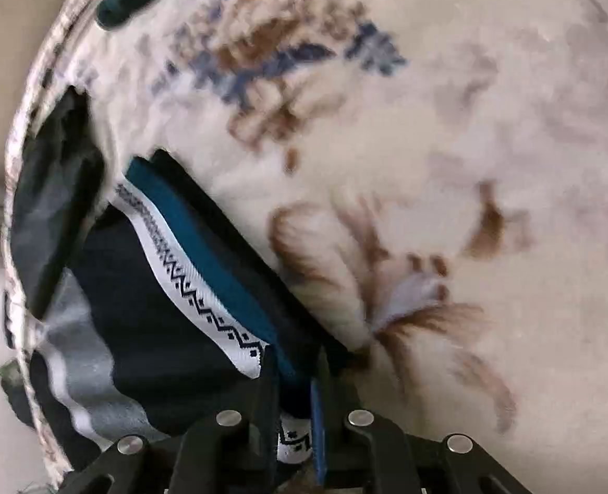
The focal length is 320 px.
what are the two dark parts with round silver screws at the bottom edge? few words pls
the gripper's jaws
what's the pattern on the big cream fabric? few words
brown and blue-grey flowers
If I'm looking through this camera, how far away is the blanket at x=505, y=178?
Looks like 12.8 cm.
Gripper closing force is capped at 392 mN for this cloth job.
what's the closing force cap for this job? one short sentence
The closing force is capped at 392 mN.
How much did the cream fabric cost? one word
Unknown
